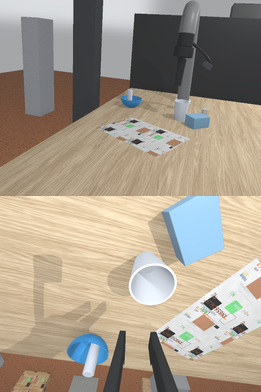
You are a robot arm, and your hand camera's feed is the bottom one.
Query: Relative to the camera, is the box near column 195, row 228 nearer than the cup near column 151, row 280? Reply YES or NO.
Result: YES
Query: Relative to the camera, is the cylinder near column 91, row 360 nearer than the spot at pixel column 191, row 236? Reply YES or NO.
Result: NO
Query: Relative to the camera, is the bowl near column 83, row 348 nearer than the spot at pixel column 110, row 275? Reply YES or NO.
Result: NO
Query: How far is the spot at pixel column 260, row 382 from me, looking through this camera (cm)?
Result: Roughly 53.9 cm.
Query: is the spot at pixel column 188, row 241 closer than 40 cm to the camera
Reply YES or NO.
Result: YES
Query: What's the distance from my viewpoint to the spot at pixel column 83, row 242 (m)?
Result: It's 0.228 m away.
